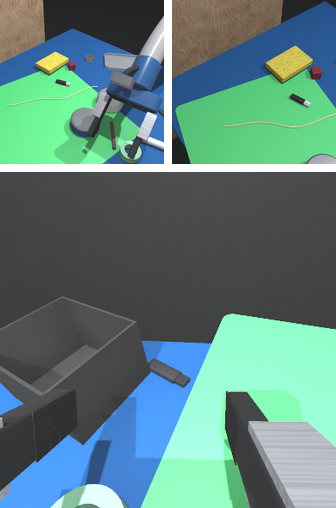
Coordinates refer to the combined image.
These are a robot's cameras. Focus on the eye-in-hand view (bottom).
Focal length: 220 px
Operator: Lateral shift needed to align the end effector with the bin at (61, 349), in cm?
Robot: Estimate: 12.7cm to the left.
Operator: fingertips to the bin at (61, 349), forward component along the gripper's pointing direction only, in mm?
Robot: It's 124mm.
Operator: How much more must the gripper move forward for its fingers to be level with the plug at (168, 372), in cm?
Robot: Approx. 10.2cm.
